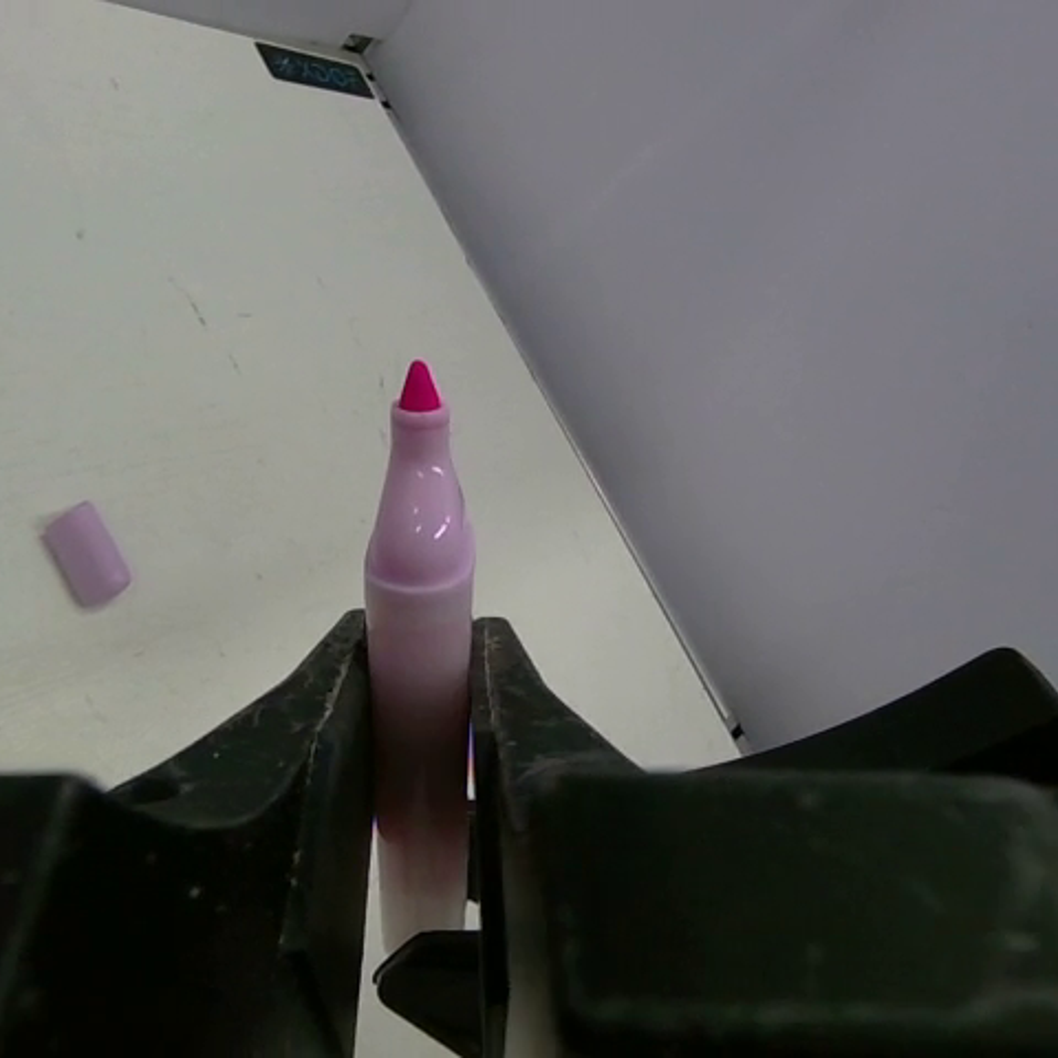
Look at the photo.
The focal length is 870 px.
the purple cap aperture needed ... 25 mm
real length of the purple cap ... 40 mm
